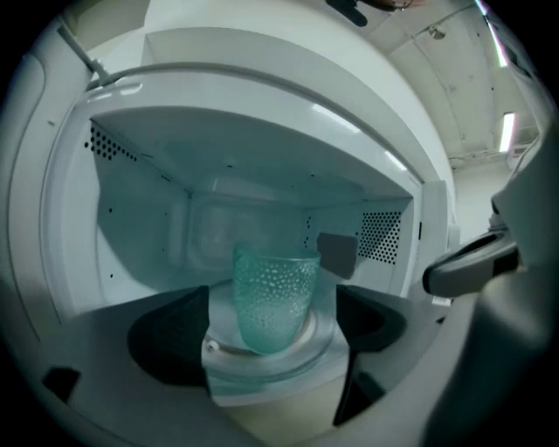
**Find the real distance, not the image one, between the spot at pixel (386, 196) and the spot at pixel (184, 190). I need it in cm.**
32.9 cm

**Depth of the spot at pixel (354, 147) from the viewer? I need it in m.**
0.073 m

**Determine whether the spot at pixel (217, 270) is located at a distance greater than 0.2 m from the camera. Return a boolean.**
true

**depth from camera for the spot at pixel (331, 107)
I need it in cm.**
6.5 cm

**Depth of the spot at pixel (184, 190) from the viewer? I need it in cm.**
22.2 cm

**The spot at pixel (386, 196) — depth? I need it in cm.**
13.2 cm

